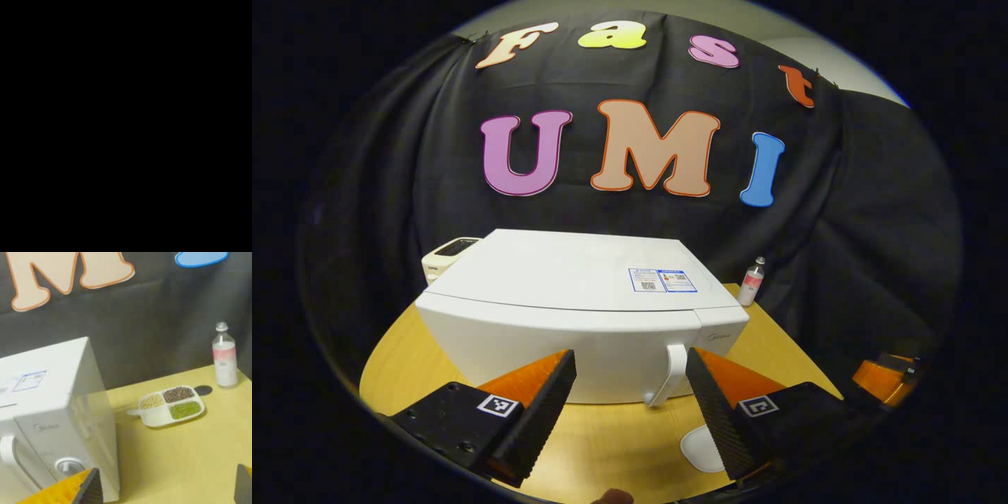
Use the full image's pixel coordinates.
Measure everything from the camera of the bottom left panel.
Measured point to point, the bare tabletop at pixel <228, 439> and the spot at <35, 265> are 68.9 centimetres apart.
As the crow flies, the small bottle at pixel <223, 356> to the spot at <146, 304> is 27.0 centimetres.
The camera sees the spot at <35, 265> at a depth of 63.5 centimetres.
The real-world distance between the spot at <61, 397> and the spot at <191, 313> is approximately 54.0 centimetres.
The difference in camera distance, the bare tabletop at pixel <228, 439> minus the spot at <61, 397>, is 15.9 centimetres.
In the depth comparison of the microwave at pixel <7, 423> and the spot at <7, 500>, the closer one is the microwave at pixel <7, 423>.
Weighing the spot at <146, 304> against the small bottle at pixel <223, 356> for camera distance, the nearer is the small bottle at pixel <223, 356>.
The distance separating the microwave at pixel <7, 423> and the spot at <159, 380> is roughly 55.2 centimetres.
